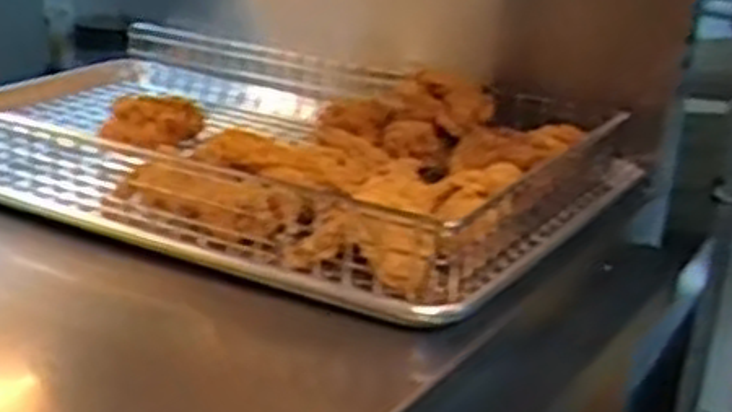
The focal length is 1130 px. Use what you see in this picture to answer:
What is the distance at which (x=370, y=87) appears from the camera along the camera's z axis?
1.20 metres

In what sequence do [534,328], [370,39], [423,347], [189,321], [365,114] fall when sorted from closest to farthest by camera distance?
[423,347], [189,321], [365,114], [534,328], [370,39]

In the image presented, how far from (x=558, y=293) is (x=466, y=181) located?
1.141ft

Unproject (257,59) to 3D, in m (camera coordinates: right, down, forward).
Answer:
(-0.125, -0.168, 1.303)

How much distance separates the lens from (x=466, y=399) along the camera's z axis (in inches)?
49.17

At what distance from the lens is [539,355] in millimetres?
1232

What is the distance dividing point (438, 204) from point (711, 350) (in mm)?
464

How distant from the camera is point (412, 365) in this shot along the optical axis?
0.78 m

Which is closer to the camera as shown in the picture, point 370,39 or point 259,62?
point 259,62

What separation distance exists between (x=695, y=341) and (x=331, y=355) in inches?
21.19

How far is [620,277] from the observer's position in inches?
46.35

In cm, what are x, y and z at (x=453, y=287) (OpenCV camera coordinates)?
(6.1, 5.8, 81.2)

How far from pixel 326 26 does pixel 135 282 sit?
25.82 inches

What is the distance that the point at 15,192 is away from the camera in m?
0.94

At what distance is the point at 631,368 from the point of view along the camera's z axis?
1238 mm

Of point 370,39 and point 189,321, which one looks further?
point 370,39

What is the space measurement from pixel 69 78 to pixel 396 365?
2.427 feet

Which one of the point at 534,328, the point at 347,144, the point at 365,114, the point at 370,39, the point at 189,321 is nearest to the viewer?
the point at 189,321

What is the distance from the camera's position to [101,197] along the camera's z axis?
921mm

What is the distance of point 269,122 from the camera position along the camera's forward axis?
1.21 meters

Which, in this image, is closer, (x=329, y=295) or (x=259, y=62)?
(x=329, y=295)

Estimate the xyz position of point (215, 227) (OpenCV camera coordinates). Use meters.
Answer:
(-0.115, 0.016, 0.863)

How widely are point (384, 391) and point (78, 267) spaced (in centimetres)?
29.6
